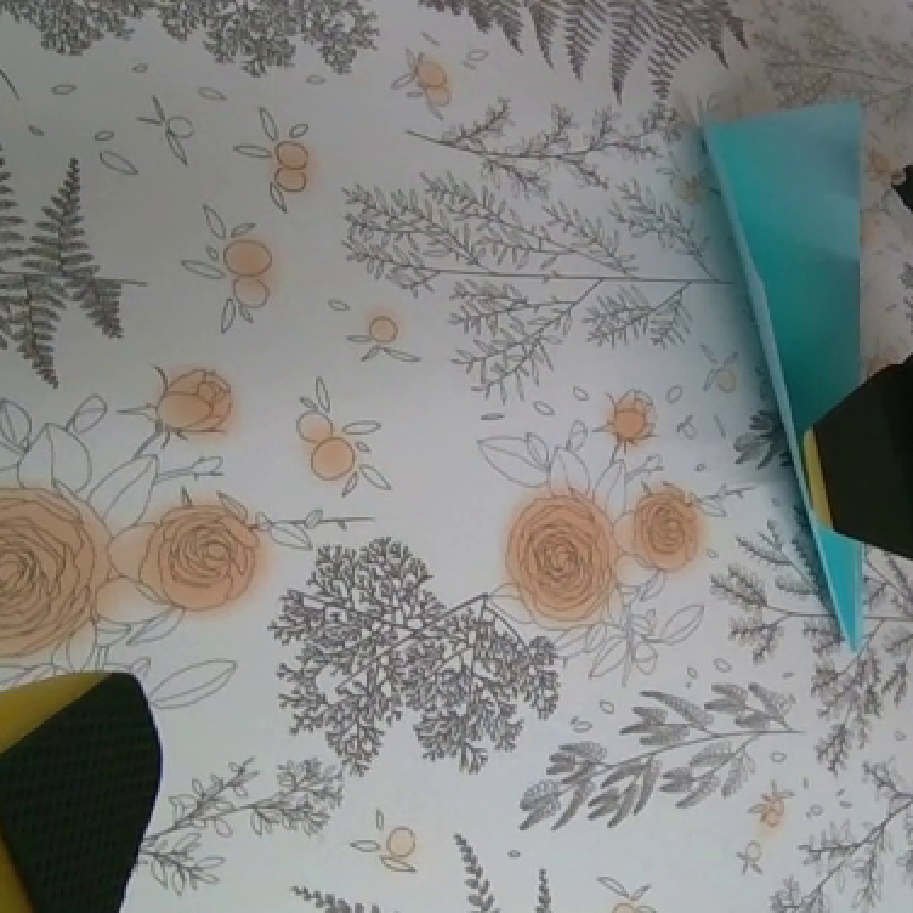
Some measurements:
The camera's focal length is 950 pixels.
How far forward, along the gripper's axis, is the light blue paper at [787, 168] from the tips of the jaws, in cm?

30.2 centimeters

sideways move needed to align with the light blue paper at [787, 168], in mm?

right by 74 millimeters

